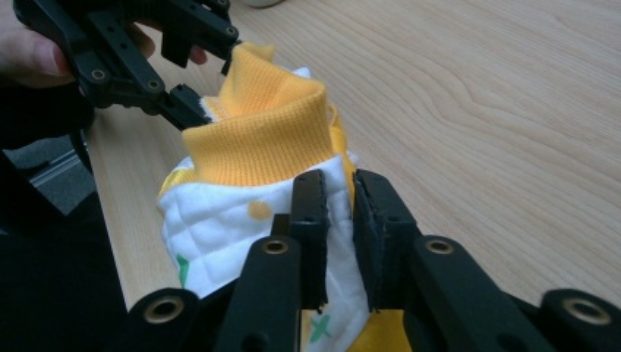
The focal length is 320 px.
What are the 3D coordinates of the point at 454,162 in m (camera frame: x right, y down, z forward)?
(0.086, -0.008, 0.188)

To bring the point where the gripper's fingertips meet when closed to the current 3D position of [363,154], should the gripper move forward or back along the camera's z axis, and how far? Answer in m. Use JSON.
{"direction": "forward", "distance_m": 0.092}

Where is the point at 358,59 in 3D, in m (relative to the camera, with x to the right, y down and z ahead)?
(0.039, -0.095, 0.260)

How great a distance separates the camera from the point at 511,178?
0.574ft

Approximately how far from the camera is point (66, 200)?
1.12m

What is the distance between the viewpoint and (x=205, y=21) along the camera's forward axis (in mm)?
180

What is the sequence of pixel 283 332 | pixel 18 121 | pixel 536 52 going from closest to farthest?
pixel 283 332 → pixel 536 52 → pixel 18 121

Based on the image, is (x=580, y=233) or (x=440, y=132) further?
(x=440, y=132)

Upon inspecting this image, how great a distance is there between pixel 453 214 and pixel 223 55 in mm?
162

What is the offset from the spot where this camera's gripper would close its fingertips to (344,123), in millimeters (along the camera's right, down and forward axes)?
(16, -43, 111)

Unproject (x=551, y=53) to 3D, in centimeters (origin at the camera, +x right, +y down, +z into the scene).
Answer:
(17.0, -8.6, 22.2)

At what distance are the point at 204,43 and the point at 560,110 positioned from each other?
8.68 inches

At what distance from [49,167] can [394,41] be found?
1.47 m

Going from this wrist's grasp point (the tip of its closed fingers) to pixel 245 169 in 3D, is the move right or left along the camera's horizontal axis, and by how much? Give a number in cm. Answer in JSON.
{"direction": "left", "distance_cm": 3.0}

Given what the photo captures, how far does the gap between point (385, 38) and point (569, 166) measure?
0.17 meters

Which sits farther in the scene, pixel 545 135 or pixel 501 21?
pixel 501 21

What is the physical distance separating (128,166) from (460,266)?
24.9cm

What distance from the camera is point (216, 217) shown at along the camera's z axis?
0.10 m

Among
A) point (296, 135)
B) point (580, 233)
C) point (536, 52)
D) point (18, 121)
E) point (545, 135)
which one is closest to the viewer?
point (296, 135)

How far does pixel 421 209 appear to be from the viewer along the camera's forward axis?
0.17 metres

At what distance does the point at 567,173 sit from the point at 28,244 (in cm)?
38.8

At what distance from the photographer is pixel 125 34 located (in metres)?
0.15

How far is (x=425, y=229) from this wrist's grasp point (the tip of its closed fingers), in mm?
80

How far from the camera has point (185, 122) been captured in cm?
16.1

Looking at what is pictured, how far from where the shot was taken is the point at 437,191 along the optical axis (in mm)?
179

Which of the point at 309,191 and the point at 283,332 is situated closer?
the point at 283,332

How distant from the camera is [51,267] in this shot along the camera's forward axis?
24.7 cm
